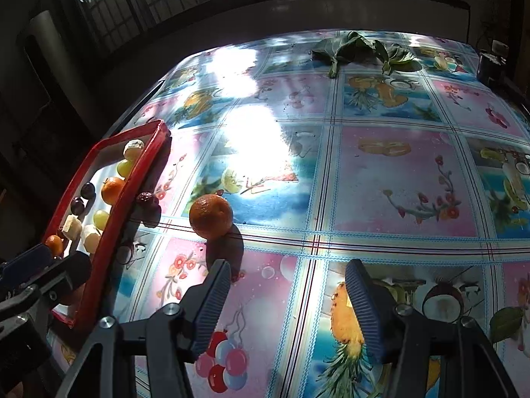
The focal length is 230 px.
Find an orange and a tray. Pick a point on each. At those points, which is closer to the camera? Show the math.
Orange: pixel (210, 216), depth ~ 16.7 cm
Tray: pixel (104, 154), depth ~ 33.0 cm
Comparison: 16.7 < 33.0
Closer: orange
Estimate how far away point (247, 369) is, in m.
0.124
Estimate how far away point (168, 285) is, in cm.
17.0
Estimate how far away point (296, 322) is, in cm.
13.9
